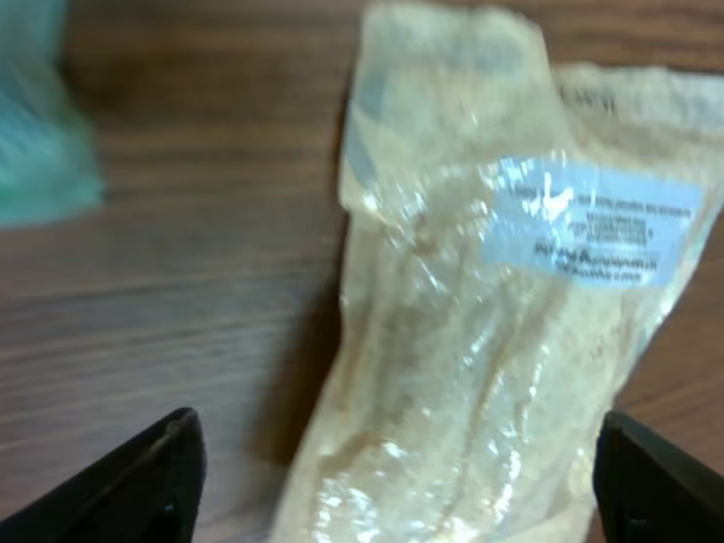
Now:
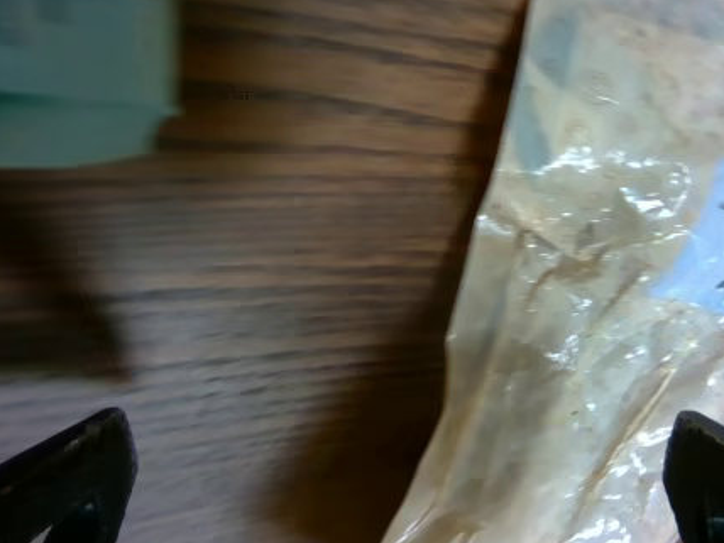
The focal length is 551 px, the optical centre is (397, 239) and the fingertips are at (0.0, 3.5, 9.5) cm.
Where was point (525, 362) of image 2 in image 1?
[405, 319]
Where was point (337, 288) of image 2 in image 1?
[265, 277]
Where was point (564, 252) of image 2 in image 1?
[412, 237]
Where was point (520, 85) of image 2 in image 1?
[349, 125]
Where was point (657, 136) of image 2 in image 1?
[450, 148]
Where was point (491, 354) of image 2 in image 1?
[372, 314]
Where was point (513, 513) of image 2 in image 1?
[413, 432]
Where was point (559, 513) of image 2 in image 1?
[456, 434]
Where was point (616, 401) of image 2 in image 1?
[486, 344]
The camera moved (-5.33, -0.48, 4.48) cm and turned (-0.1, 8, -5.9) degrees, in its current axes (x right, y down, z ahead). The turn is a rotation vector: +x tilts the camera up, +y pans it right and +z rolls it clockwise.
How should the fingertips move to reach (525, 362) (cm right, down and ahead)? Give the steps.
Same point in image 1: (405, 319)
Lens distortion: small
With the camera's turn undone = (405, 319) rotated by (0.1, -8, 5.9) degrees = (320, 315)
Parallax in x = 320 - 525 = -205 px
Pixels from centre = 320 - 397 = -77 px
Depth = (focal length * move right - pixels from centre * move ahead) / parallax = (551 * (-5.33) - (-77) * 4.48) / (-205) = (-2936.83 - (-344.96)) / (-205) = -2591.87 / (-205) = 12.6 cm
Right of the camera = (x - centre x) * depth / focal length = (525 - 397) * 12.6 / 551 = 2.9 cm
Down from the camera = (y - centre y) * depth / focal length = (362 - 239) * 12.6 / 551 = 2.8 cm
Offset = (right, down, depth) - fingertips = (2.9, 2.8, 12.6) - (0.0, 3.5, 9.5) = (2.9, -0.7, 3.1) cm
If I closed now, would that point be between the fingertips? no
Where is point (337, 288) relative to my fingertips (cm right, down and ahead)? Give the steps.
Same point in image 1: (265, 277)
Lens distortion: small
With the camera's turn undone = (265, 277) rotated by (0.1, -8, 5.9) degrees = (177, 259)
Parallax in x = 177 - 337 = -160 px
Pixels from centre = 177 - 397 = -220 px
Depth = (focal length * move right - pixels from centre * move ahead) / parallax = (551 * (-5.33) - (-220) * 4.48) / (-160) = (-2936.83 - (-985.6)) / (-160) = -1951.23 / (-160) = 12.2 cm
Right of the camera = (x - centre x) * depth / focal length = (337 - 397) * 12.2 / 551 = -1.3 cm
Down from the camera = (y - centre y) * depth / focal length = (288 - 239) * 12.2 / 551 = 1.1 cm
Offset = (right, down, depth) - fingertips = (-1.3, 1.1, 12.2) - (0.0, 3.5, 9.5) = (-1.3, -2.4, 2.7) cm
If I closed now, would that point be between the fingertips? no
